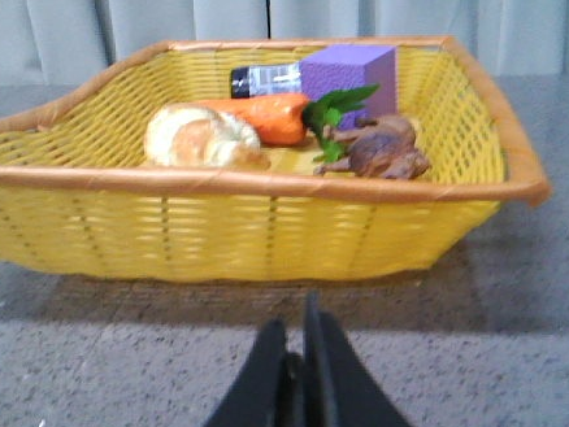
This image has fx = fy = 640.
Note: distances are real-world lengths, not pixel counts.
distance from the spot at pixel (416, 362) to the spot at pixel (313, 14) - 54.3 centimetres
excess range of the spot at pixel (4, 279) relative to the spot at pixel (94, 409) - 9.6 centimetres
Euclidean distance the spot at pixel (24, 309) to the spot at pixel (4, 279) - 3.7 centimetres
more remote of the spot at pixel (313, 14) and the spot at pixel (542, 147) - the spot at pixel (313, 14)
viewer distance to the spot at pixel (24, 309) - 32.1 centimetres
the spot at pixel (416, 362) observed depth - 26.7 centimetres
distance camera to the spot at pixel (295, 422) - 9.0 centimetres
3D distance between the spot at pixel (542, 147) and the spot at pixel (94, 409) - 39.4 centimetres
